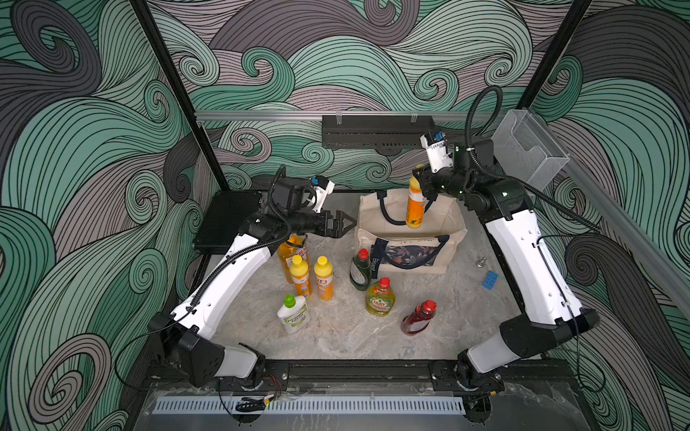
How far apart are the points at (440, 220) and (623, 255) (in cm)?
45.6
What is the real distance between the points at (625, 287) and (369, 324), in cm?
65.4
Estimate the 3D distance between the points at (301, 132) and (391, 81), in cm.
38.2
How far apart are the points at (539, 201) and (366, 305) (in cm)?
68.5
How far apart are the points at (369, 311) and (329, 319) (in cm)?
13.4
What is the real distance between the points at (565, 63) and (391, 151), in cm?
59.8
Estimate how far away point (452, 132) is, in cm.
103.6
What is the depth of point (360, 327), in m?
0.844
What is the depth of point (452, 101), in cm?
94.8
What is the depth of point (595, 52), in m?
0.698
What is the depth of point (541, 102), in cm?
87.4
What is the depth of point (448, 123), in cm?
101.7
